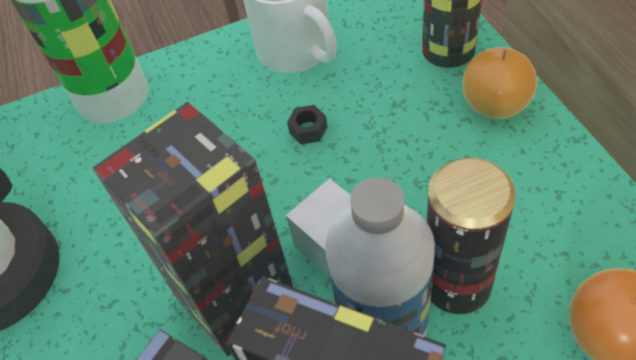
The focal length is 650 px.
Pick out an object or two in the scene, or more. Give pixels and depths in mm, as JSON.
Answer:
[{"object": "box", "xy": [198, 215], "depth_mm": 361}, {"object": "bottle", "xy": [382, 256], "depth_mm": 372}, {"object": "nut", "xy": [306, 117], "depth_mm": 614}, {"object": "mug", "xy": [291, 34], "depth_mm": 619}]

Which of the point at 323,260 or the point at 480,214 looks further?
the point at 323,260

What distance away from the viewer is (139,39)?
1746 mm

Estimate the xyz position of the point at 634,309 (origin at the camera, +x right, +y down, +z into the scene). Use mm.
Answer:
(203, 83, 416)

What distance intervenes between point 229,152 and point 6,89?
153.3cm

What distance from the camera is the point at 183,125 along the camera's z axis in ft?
1.272

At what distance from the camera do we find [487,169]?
0.405m

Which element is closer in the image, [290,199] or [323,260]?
[323,260]

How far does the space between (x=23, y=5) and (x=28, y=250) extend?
0.660ft

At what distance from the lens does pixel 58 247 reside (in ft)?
1.854

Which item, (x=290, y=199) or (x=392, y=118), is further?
(x=392, y=118)

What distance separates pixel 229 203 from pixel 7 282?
0.801 feet

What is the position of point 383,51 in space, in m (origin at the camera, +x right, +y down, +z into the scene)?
(0.068, -0.132, 0.665)

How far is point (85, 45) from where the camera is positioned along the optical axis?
0.570 metres

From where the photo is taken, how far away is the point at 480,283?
44.8 centimetres

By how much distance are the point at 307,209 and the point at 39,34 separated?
28.1 cm

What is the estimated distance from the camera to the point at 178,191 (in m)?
0.359

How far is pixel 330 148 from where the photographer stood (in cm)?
59.9
